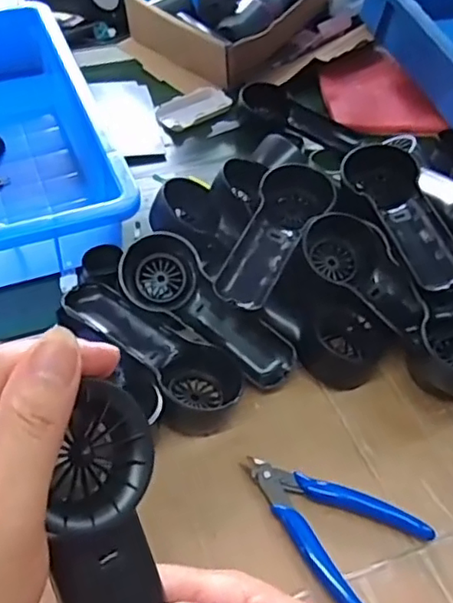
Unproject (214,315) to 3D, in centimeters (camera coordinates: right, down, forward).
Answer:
(-1.0, 1.1, 47.9)

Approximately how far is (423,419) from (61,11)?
0.702m

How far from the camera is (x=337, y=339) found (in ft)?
1.515

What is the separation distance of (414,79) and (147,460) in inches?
26.03

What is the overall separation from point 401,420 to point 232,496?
14.1cm

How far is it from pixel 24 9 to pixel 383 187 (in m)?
0.462

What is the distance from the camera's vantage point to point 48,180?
2.025 feet

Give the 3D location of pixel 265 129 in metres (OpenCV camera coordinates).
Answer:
(0.044, -0.198, 0.704)

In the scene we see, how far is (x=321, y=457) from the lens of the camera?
0.438 m

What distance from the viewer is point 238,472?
420 millimetres

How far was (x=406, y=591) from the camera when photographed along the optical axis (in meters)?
0.390

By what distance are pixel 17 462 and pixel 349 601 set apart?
0.259 metres

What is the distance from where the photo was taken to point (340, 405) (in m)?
0.464

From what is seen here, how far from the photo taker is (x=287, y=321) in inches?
18.83

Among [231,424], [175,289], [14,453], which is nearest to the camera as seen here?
[14,453]

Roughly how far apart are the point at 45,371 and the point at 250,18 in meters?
0.645

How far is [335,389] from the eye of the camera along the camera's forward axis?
0.471m

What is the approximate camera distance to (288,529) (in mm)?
396

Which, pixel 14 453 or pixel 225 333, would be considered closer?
pixel 14 453

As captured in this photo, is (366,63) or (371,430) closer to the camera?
(371,430)

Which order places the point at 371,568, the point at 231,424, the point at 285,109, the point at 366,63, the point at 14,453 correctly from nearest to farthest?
the point at 14,453
the point at 371,568
the point at 231,424
the point at 285,109
the point at 366,63

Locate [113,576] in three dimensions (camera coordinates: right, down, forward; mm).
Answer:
(-43, 105, 234)

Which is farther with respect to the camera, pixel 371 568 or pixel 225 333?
pixel 225 333
